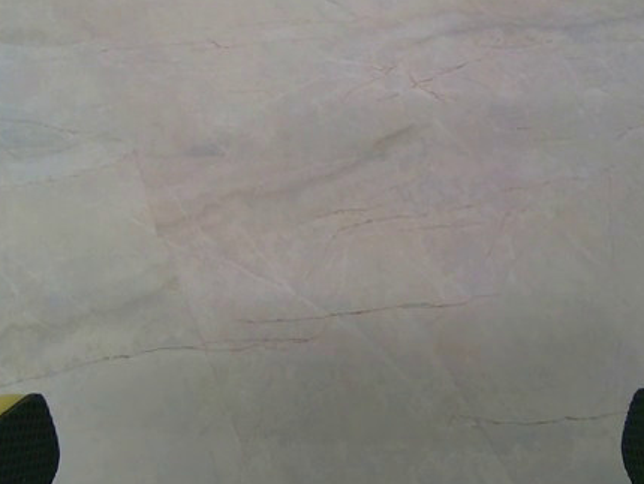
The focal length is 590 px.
Does pixel (352,8) appear closer to the camera than pixel (174,471) in this picture?
[A] Yes
[B] No
Answer:
B
From where the camera stands, is pixel (508,171) or pixel (325,447) closer?
[A] pixel (325,447)
[B] pixel (508,171)
Answer:
A
Now find how far pixel (75,345) is from pixel (481,104).
[A] 66 centimeters
[B] 25 centimeters
[C] 16 centimeters
[D] 41 centimeters
Answer:
C
